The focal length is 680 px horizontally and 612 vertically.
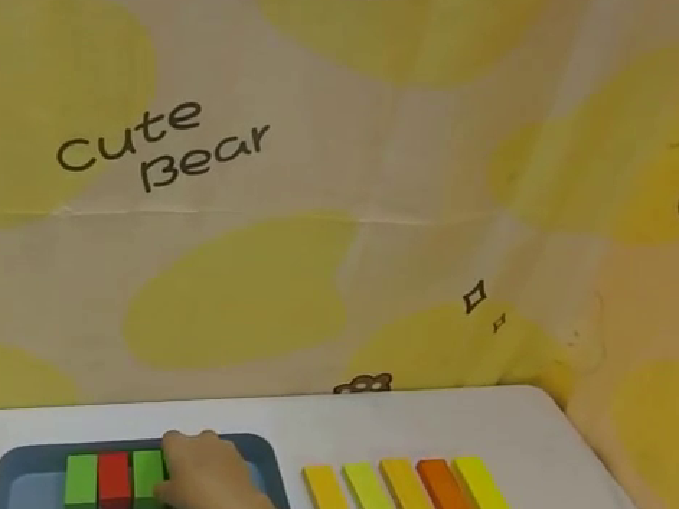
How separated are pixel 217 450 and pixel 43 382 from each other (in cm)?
24.2

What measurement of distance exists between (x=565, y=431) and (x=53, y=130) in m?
0.669

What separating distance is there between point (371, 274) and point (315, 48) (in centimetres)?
26.7

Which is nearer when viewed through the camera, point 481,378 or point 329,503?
point 329,503

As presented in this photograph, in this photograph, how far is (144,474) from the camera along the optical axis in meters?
0.627

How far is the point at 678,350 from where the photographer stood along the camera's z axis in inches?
28.51

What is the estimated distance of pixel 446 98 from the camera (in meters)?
0.643

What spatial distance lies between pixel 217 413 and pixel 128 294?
0.220 m

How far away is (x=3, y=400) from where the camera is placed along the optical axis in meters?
0.681

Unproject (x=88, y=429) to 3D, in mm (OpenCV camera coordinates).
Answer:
(-267, 210, 687)

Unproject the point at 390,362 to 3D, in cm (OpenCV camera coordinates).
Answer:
(5.6, 13.9, 81.6)

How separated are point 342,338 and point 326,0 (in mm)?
391

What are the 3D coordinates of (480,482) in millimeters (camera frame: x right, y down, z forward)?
(141, 260, 735)

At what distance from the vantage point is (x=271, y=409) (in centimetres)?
79.7

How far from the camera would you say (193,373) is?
0.735 metres

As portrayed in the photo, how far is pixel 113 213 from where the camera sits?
0.591 meters

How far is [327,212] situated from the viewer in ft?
2.188

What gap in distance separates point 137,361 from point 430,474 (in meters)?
0.332

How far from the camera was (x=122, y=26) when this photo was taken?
1.654 ft
